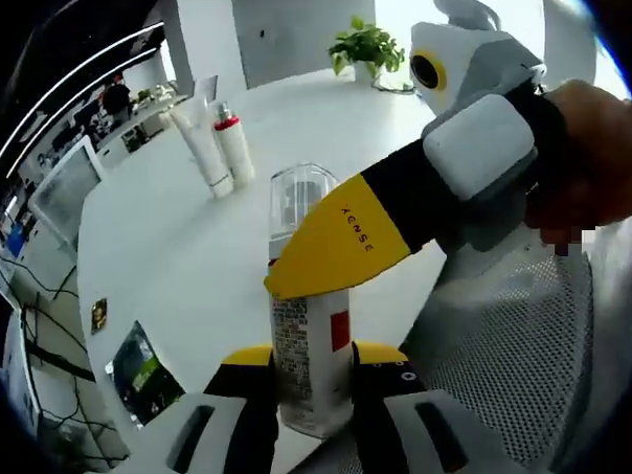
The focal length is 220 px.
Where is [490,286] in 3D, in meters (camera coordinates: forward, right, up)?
(0.185, 0.192, -0.053)

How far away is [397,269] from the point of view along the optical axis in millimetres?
253

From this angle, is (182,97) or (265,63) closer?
(182,97)

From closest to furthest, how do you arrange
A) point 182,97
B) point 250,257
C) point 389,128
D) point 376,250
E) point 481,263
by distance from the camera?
point 376,250 < point 481,263 < point 250,257 < point 389,128 < point 182,97

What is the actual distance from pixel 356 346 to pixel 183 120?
34.1 cm

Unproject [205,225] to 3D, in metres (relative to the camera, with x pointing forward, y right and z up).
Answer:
(0.332, -0.181, 0.020)

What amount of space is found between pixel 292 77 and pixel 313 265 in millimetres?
1467

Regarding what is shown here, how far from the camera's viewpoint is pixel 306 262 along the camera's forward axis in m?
0.07

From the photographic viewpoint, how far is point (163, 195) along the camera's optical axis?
16.32 inches

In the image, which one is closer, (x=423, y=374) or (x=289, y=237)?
(x=289, y=237)

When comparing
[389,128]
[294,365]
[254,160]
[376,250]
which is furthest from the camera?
[389,128]

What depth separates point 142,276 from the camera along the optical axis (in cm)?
27.7

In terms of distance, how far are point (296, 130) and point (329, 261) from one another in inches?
21.55

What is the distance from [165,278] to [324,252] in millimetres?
314

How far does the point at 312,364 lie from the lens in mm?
77

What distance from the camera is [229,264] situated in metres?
0.28

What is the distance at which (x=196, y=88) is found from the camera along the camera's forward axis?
1.16 metres

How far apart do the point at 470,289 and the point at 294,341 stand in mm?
228

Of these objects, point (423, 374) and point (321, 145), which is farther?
point (321, 145)

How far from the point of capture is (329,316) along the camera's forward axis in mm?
82

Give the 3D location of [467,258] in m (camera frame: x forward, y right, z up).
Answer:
(0.233, 0.191, -0.027)

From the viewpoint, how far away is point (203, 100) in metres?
0.26

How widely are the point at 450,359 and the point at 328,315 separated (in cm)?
18.0
